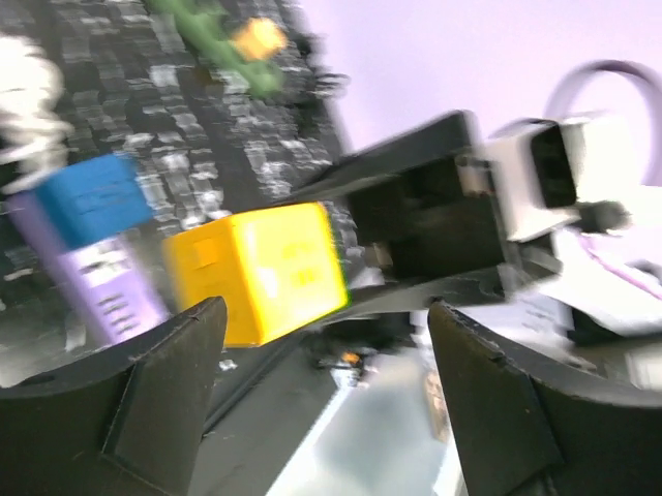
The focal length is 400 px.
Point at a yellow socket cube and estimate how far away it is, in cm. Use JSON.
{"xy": [270, 260], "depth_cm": 18.5}
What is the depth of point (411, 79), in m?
0.780
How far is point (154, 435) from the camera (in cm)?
9.0
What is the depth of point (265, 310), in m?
0.179
